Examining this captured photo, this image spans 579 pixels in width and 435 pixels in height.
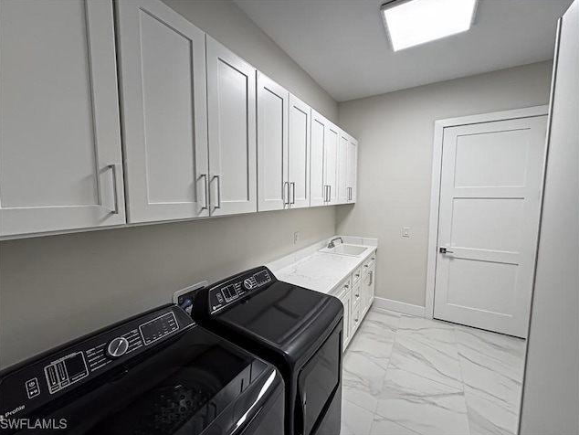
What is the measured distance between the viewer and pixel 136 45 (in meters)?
0.80

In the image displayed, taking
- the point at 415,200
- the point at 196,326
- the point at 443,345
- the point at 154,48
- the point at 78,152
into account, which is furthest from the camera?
the point at 415,200

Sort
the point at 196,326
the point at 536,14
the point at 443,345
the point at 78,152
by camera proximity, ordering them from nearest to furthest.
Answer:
the point at 78,152, the point at 196,326, the point at 536,14, the point at 443,345

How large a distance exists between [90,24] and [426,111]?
10.6 ft

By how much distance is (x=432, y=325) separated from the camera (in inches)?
113

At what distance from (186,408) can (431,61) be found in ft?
10.4

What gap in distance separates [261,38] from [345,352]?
2927 mm

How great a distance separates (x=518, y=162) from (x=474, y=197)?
513mm

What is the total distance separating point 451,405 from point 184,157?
8.18ft

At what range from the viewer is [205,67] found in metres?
1.04

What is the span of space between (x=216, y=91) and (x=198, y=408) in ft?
3.98

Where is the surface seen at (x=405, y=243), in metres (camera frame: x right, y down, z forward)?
(1.51, 0.34, 3.10)

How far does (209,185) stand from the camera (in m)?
1.08

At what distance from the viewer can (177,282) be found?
4.39ft

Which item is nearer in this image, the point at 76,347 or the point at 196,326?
the point at 76,347

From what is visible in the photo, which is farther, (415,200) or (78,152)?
(415,200)

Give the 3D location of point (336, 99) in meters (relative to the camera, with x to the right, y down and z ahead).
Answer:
(0.65, -1.64, 3.28)

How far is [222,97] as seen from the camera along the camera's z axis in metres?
1.14

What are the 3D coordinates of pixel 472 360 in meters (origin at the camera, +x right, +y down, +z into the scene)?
(1.76, 1.38, 2.28)

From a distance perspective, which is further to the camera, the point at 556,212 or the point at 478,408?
the point at 478,408

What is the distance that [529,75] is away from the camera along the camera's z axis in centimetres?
241

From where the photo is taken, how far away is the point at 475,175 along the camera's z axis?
269 cm

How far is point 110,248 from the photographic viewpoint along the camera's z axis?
1.06 m
